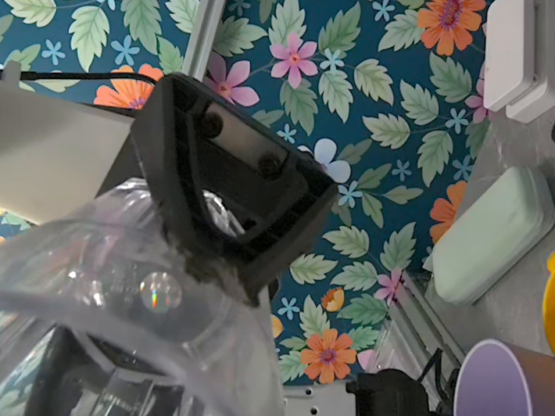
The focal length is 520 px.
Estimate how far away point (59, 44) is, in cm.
68.7
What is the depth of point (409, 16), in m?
0.721
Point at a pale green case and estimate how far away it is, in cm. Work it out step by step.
Pixel: (492, 237)
Edge pixels: (434, 290), (548, 181)
Apparent span = sqrt((548 - 434)^2 + (290 - 181)^2) = 158 px
Physical span: about 17.2 cm
Distance from the camera = focal length * physical span / apparent span = 520 * 17.2 / 158 = 56.6 cm
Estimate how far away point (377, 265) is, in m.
0.805
